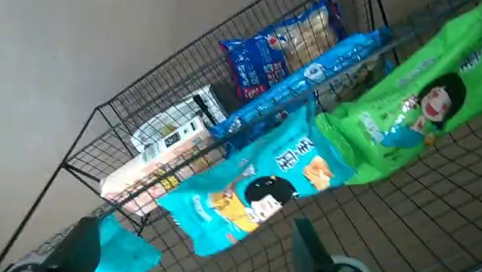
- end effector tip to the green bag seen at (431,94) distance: 144 millimeters
